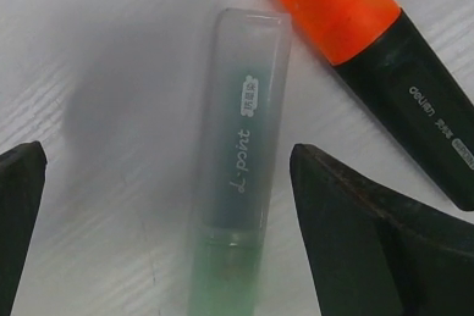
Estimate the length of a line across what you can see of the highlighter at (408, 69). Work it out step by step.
True size: about 2.6 cm
Endpoints: (366, 104), (432, 50)
Size in the image = sqrt((432 - 366)^2 + (104 - 50)^2) = 85 px
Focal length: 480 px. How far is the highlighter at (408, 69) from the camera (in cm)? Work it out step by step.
Depth = focal length * true size / size in the image = 480 * 2.6 / 85 = 14.7 cm
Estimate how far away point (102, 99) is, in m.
0.16
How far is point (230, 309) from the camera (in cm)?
16.5
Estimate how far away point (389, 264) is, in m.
0.08
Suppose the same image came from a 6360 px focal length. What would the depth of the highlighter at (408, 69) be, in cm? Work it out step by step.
Depth = focal length * true size / size in the image = 6360 * 2.6 / 85 = 194.5 cm
